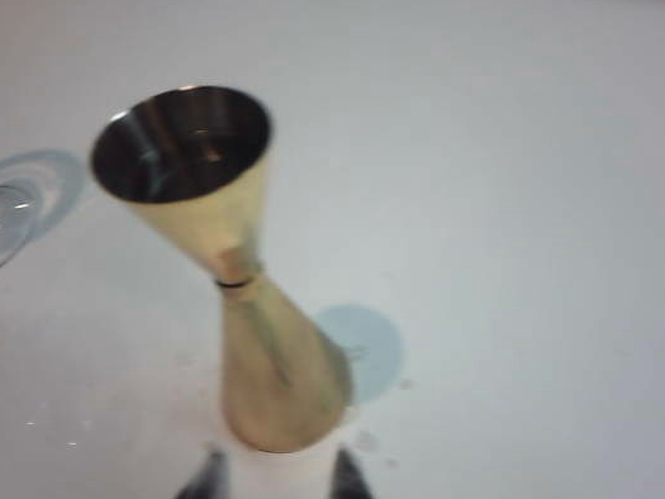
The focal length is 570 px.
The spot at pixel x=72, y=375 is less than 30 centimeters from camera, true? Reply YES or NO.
YES.
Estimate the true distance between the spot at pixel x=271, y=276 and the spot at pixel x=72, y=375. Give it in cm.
Roughly 9.3 centimeters in a straight line.
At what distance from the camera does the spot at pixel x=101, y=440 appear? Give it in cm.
The depth is 22.3 centimeters.
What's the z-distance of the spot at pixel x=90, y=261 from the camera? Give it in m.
The spot at pixel x=90, y=261 sits about 0.289 meters away.
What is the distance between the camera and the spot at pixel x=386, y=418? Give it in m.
The depth is 0.214 meters.
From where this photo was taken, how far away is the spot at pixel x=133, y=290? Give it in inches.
I'd estimate 10.7 inches.
